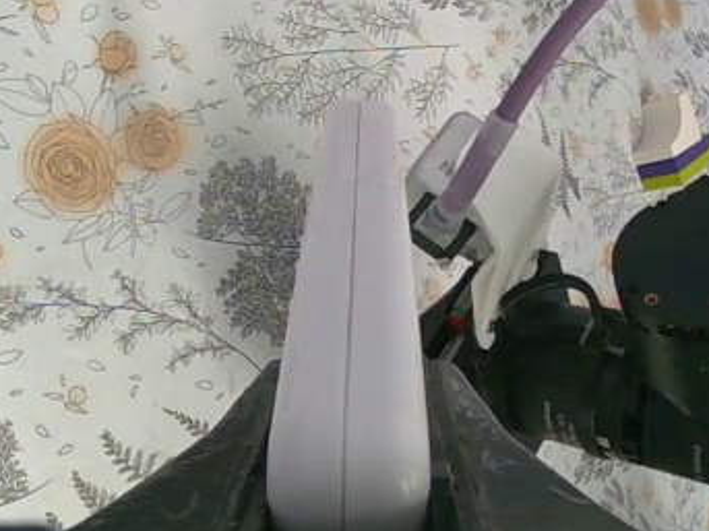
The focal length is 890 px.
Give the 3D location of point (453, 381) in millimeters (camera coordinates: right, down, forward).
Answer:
(14, 17, 127)

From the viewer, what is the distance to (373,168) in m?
0.15

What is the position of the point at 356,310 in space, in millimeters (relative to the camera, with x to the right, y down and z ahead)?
(0, 6, 111)

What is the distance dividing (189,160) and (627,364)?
0.21 metres

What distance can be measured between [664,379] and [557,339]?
70mm

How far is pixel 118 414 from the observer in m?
0.37

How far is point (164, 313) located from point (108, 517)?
31.1 centimetres

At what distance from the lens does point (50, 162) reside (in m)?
0.36

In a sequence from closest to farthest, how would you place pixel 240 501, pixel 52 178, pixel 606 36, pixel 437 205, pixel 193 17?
1. pixel 240 501
2. pixel 437 205
3. pixel 52 178
4. pixel 193 17
5. pixel 606 36

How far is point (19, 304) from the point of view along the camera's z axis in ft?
1.14

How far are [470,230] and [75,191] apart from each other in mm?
166

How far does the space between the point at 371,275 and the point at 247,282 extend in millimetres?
302

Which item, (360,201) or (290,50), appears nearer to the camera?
(360,201)

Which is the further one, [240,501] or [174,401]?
[174,401]

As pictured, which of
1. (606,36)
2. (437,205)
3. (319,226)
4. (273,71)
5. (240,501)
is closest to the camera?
(240,501)

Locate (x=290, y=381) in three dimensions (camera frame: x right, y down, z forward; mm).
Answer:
(-7, 13, 98)

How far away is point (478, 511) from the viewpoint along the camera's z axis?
0.271 feet

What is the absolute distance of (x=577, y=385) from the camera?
0.33 metres

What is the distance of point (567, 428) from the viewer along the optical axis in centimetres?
34.2

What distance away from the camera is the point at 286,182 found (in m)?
0.44

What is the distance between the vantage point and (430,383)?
0.13 meters

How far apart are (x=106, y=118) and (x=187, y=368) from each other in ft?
0.37

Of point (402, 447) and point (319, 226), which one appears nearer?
point (402, 447)
